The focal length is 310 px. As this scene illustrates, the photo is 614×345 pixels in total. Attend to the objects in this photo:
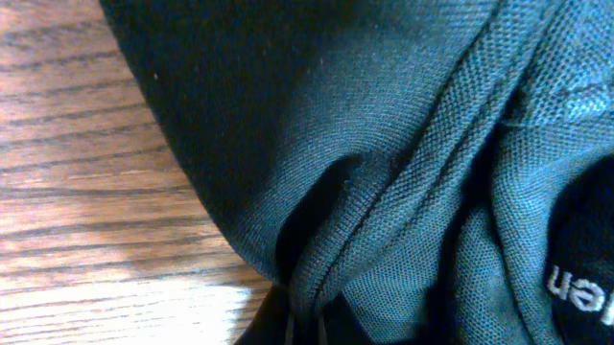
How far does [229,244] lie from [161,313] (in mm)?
32

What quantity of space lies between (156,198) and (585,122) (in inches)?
4.44

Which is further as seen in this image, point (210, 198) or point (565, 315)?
point (565, 315)

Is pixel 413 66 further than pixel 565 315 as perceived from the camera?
No

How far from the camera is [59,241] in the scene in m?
0.078

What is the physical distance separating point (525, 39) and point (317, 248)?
7.2 cm

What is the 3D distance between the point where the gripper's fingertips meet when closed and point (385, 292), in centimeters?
2.6

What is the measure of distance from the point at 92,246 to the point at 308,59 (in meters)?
0.073

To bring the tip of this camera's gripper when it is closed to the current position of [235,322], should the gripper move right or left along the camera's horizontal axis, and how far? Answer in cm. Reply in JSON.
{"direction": "left", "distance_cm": 2.2}

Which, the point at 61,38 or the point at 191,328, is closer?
the point at 61,38

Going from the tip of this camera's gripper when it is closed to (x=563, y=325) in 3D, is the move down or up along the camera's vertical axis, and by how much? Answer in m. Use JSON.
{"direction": "down", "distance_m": 0.018}

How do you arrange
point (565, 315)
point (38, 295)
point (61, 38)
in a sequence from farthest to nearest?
point (565, 315)
point (38, 295)
point (61, 38)

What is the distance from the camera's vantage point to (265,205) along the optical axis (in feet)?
0.263

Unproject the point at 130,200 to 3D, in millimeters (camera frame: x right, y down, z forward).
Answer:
(-45, 7, 78)

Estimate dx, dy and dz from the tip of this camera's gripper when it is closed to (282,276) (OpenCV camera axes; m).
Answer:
(-0.006, -0.005, -0.008)

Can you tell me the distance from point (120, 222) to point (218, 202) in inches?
0.99

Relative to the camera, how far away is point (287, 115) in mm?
74

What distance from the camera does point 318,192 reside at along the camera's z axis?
8.2cm

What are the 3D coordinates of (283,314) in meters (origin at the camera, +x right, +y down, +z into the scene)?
(-0.005, 0.030, 0.065)

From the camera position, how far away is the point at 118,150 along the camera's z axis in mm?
73

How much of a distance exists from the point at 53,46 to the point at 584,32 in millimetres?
119

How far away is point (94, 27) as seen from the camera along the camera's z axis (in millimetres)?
63

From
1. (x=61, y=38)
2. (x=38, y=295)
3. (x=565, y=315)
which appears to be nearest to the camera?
(x=61, y=38)

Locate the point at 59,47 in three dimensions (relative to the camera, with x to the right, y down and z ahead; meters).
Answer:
(-0.051, -0.026, 0.063)

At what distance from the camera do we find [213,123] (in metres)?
0.075

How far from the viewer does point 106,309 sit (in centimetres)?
8.8

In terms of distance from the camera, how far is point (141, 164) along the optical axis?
7.5cm
